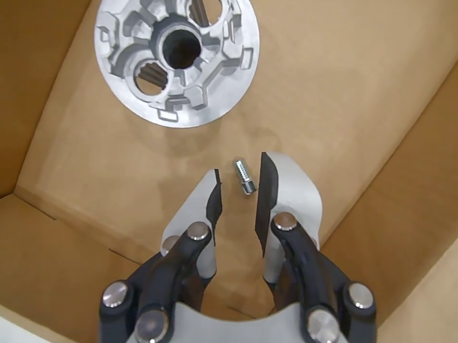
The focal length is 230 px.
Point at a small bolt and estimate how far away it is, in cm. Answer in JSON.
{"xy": [243, 181], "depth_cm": 14.2}
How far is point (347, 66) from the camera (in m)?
0.132
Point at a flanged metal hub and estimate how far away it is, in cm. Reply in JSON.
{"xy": [176, 51], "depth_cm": 8.3}
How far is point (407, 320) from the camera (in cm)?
9.8
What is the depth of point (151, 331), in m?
0.054
